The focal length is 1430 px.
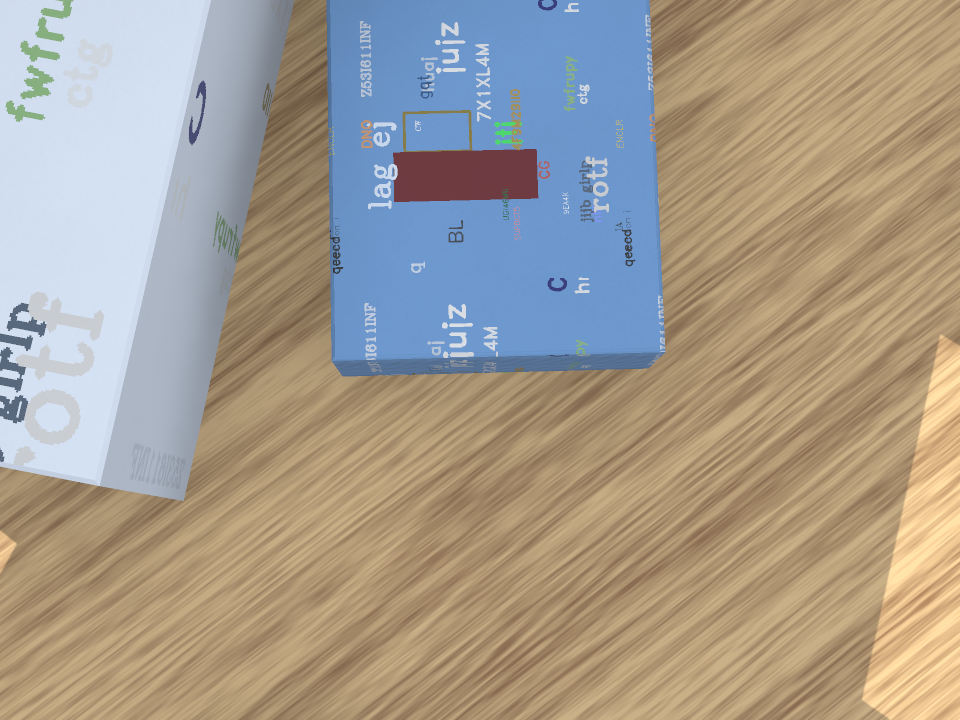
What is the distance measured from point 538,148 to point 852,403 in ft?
0.29

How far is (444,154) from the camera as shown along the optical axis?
0.28 metres

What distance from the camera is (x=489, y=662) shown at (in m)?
0.30

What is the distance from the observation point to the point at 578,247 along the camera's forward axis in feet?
0.93

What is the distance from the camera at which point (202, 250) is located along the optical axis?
0.27m

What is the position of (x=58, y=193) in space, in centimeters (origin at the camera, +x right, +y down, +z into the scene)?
(-7.0, -2.8, 23.8)

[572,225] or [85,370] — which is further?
[572,225]

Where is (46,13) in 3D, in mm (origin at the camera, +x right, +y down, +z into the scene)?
(-73, -58, 242)

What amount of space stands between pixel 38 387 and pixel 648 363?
4.91 inches

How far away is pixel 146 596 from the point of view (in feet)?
0.98

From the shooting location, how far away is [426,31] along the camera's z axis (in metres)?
0.29

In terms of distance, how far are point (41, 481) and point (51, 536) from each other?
12mm

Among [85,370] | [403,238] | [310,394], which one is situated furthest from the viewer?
[310,394]

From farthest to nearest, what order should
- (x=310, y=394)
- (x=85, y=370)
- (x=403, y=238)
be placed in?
(x=310, y=394) > (x=403, y=238) > (x=85, y=370)

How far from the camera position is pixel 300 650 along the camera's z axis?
299mm

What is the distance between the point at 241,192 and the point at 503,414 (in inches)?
2.84

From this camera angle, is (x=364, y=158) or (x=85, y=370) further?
(x=364, y=158)

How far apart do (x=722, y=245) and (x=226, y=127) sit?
4.31 inches

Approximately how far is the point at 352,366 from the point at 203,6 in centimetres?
8.0

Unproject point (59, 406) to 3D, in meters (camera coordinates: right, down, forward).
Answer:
(-0.068, 0.008, 0.233)

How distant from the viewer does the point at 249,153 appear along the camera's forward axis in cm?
30.0

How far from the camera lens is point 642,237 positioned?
0.28 m
